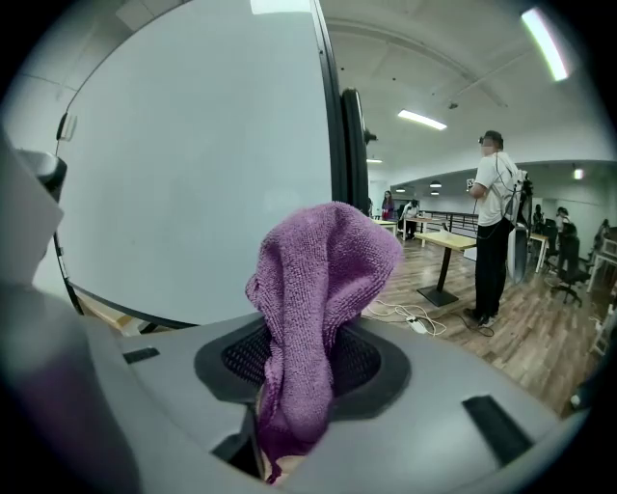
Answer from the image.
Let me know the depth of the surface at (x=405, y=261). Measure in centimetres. about 262.9 centimetres
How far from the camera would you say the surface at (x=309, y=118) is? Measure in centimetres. about 14.2 centimetres
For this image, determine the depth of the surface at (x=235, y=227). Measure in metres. about 0.167 metres
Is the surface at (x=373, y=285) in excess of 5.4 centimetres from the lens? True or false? true
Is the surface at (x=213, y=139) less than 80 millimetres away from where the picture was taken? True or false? false
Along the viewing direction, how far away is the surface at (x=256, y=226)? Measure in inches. about 6.6 inches
